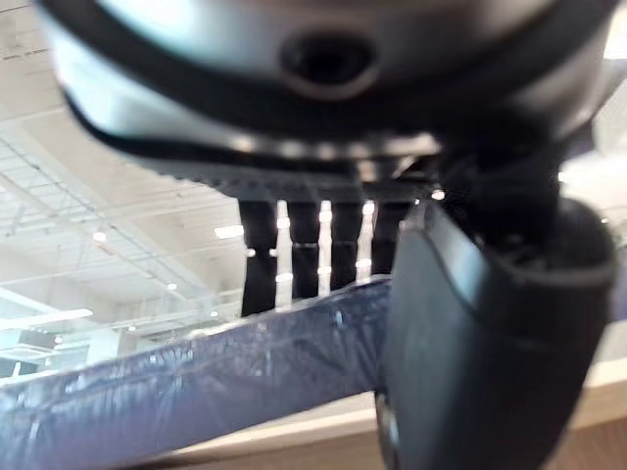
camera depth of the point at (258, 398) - 8 centimetres
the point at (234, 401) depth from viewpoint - 8 centimetres
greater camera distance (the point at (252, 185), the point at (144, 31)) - The point at (252, 185)
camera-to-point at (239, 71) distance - 4 centimetres
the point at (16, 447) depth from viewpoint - 8 centimetres
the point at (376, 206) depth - 9 centimetres
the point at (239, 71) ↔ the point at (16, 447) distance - 12 centimetres
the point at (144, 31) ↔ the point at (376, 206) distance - 7 centimetres
